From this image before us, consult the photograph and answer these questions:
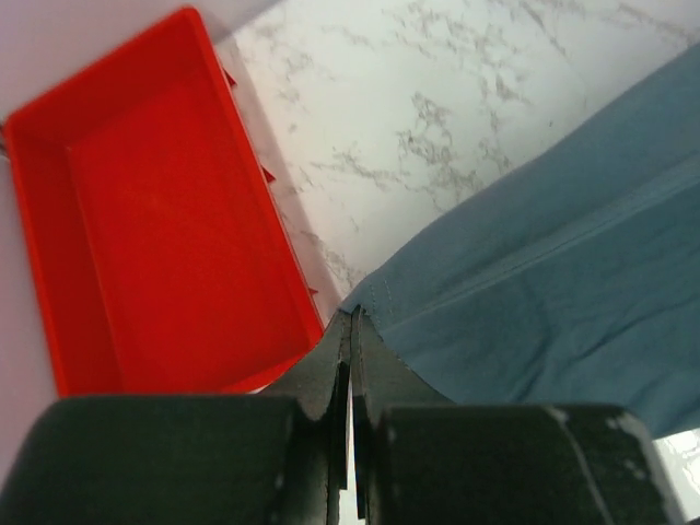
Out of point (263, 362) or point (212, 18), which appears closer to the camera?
point (263, 362)

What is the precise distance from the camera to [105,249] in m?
0.552

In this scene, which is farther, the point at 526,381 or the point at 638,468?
the point at 526,381

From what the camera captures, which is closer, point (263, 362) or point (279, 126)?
point (263, 362)

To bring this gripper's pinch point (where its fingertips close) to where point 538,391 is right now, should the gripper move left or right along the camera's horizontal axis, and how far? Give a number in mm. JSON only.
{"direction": "right", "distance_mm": 170}

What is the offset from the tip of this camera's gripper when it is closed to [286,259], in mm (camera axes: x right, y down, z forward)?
(-66, -23, 264)

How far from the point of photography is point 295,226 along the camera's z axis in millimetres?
497

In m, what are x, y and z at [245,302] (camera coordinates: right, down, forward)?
(-0.127, 0.044, 0.491)

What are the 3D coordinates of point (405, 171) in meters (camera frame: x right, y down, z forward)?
(0.054, -0.103, 0.475)

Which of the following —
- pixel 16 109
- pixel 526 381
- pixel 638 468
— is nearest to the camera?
pixel 638 468

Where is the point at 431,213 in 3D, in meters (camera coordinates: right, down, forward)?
(0.081, -0.054, 0.460)

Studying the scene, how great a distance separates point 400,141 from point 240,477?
18.94 inches

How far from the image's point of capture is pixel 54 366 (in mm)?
450

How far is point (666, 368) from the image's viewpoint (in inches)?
14.71

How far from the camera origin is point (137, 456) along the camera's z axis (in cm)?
3.1

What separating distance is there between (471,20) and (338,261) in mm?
316

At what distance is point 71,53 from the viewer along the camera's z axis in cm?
50.0

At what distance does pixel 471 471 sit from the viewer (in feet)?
0.100

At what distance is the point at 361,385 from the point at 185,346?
469mm

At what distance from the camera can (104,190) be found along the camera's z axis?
0.570 metres

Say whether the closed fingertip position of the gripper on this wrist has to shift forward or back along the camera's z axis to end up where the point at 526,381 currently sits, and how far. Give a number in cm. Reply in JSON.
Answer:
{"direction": "forward", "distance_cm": 24.5}

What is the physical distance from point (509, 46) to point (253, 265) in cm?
37.7

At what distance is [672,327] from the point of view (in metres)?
0.378

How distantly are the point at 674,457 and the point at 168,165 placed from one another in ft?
2.051

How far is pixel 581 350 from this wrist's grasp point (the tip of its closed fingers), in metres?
0.323

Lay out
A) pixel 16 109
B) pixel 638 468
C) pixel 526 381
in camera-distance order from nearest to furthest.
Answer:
pixel 638 468 < pixel 526 381 < pixel 16 109

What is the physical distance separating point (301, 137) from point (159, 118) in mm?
208
